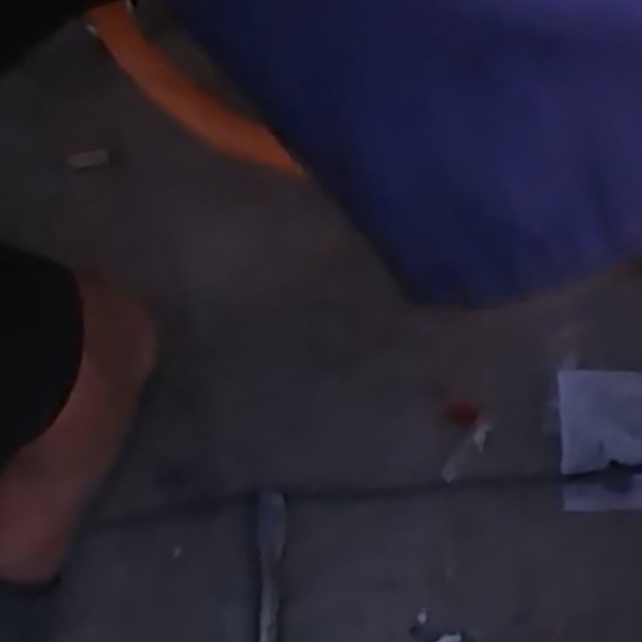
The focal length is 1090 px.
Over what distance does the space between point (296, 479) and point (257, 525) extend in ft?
0.118

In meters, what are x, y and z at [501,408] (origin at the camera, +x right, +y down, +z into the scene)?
(0.098, 0.047, 0.582)

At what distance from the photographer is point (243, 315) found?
2.001ft

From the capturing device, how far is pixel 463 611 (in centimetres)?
54.4

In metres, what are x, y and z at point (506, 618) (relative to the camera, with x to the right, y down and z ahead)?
(0.095, 0.152, 0.543)

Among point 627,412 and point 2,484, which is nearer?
point 2,484

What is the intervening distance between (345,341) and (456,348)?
62 mm

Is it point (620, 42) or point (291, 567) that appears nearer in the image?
point (620, 42)

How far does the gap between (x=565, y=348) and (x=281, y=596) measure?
0.670ft

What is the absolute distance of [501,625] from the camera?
54.1 cm

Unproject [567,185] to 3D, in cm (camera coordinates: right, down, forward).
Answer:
(5.7, -3.1, 25.2)

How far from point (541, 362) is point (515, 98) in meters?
0.359

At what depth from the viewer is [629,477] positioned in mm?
579

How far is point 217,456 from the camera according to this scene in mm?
573

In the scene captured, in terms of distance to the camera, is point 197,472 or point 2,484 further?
point 197,472

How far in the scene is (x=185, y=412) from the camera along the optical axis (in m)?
0.580

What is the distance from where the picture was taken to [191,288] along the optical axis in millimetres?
610

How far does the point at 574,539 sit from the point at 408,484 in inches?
3.70

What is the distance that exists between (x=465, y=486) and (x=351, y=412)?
0.075 meters

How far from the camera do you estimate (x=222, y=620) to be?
20.98 inches

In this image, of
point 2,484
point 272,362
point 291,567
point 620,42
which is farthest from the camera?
point 272,362

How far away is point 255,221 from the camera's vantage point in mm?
630

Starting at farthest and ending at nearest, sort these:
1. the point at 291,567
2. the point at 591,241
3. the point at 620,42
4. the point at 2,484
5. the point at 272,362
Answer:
the point at 272,362 → the point at 291,567 → the point at 2,484 → the point at 591,241 → the point at 620,42
